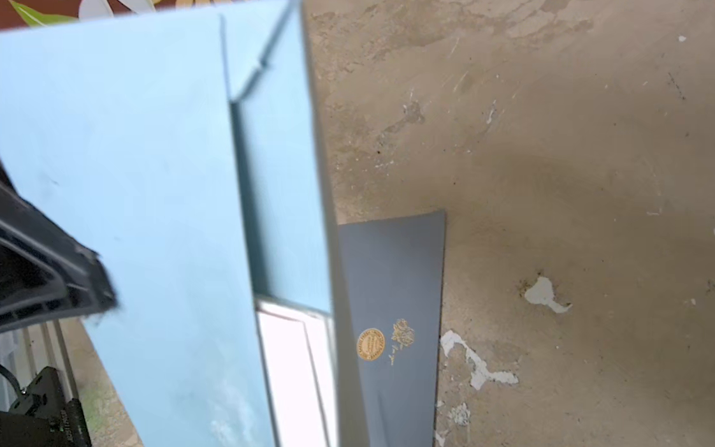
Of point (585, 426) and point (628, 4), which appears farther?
point (628, 4)

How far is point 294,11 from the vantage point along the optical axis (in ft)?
0.237

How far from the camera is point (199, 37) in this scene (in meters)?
0.081

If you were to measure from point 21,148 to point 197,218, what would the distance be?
2.37 inches

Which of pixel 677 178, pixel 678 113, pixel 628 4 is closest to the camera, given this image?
pixel 677 178

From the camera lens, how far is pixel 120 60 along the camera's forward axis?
0.294 ft

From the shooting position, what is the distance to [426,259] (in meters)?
0.359

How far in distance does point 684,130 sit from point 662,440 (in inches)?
8.08

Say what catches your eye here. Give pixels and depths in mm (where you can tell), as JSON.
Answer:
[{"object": "round gold seal", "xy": [372, 345]}, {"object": "white sheet", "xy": [294, 386]}, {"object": "envelope", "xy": [153, 233], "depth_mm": 113}, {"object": "dark grey card", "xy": [403, 280], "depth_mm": 358}]

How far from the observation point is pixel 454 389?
0.297m

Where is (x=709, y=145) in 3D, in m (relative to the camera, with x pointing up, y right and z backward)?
(0.050, 0.247, -0.298)

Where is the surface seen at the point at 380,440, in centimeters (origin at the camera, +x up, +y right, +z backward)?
(-14.8, 1.7, -30.3)

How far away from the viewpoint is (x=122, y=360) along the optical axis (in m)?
0.153

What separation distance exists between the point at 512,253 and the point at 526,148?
9.3 cm

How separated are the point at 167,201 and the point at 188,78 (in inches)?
1.25

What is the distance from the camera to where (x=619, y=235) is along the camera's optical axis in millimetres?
296

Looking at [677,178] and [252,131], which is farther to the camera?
[677,178]

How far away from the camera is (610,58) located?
0.371 meters
